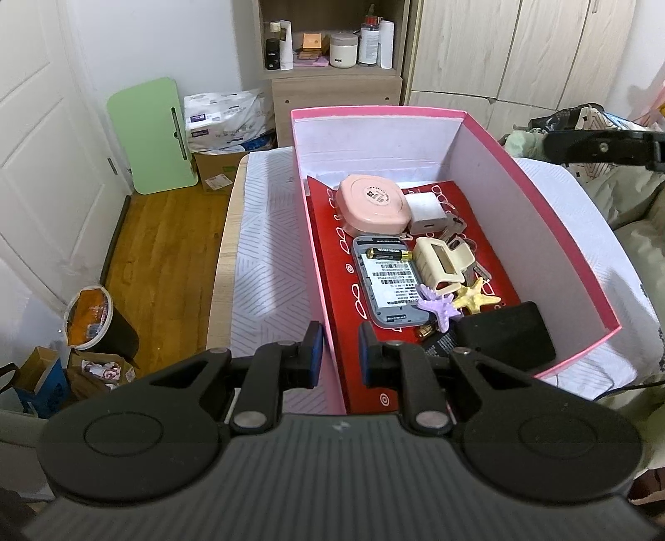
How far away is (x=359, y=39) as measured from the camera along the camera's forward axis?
0.904 m

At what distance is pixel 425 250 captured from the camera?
0.931ft

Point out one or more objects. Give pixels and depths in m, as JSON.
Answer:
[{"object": "purple starfish clip", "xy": [438, 306], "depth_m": 0.253}, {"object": "battery", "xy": [386, 253], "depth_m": 0.292}, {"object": "pink round case", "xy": [371, 204], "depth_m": 0.315}, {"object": "bin", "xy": [96, 320], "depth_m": 0.729}, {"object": "black block", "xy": [506, 341], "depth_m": 0.226}, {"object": "green board", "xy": [152, 133], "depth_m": 1.172}]

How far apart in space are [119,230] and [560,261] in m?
1.609

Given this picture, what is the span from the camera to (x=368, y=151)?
346 mm

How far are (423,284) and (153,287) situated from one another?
3.740 ft

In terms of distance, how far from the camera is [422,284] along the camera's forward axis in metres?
0.283

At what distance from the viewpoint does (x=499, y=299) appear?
27.2 cm

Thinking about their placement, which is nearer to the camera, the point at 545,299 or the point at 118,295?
the point at 545,299

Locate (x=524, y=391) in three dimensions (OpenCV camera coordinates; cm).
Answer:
(4.7, 3.3, 6.3)

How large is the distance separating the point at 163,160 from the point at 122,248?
46.3 centimetres

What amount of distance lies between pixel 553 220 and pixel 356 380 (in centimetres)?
21.0

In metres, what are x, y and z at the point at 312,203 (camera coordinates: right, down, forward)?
(-0.027, -0.060, 0.329)

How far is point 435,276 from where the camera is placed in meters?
0.266

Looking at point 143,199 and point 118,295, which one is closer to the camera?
point 118,295

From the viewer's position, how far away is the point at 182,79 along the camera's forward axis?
1081 millimetres

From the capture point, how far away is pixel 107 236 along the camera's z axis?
44.43 inches
